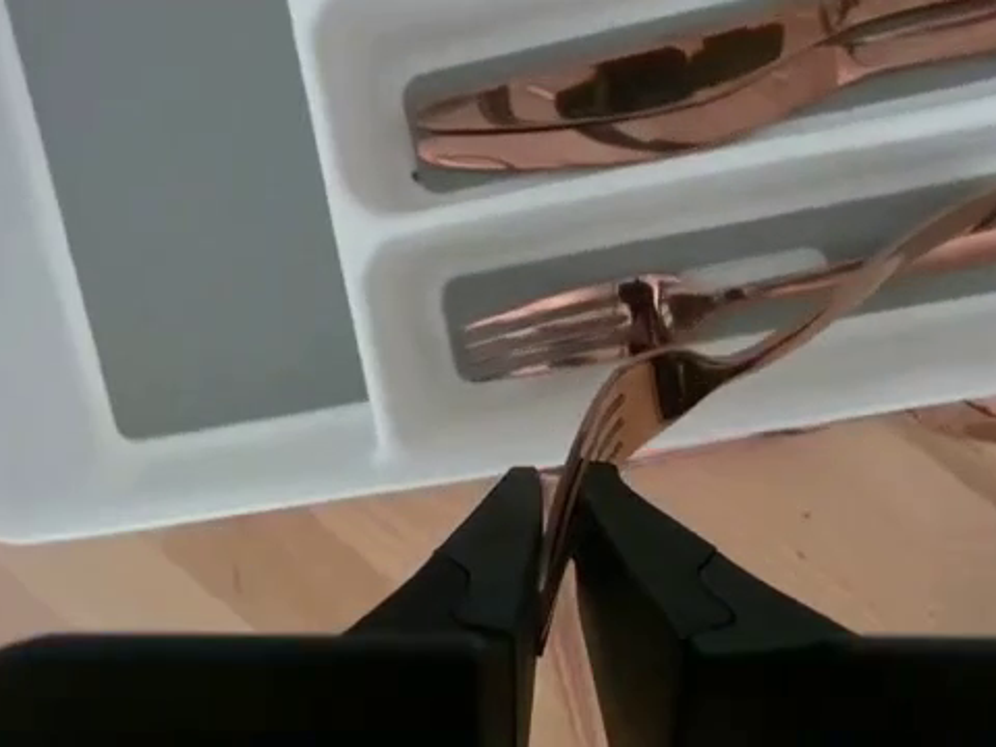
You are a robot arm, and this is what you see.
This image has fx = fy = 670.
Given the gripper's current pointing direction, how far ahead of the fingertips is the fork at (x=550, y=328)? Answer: Roughly 0.091 m.
